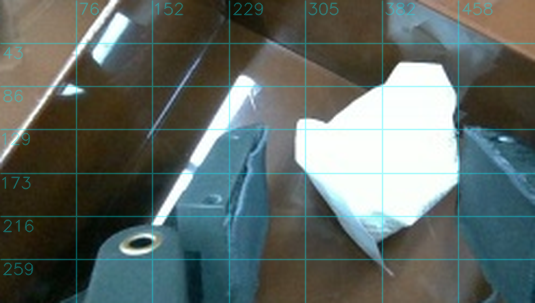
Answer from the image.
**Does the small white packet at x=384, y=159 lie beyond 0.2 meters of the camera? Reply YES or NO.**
NO

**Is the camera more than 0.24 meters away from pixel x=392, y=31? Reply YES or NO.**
NO

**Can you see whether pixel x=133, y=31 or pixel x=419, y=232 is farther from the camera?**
pixel x=419, y=232

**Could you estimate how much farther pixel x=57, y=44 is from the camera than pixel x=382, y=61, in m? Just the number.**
0.030

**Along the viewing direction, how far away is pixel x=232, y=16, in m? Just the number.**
0.131

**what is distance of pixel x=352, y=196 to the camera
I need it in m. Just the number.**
0.093

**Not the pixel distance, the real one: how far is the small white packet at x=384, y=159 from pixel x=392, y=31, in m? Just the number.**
0.028

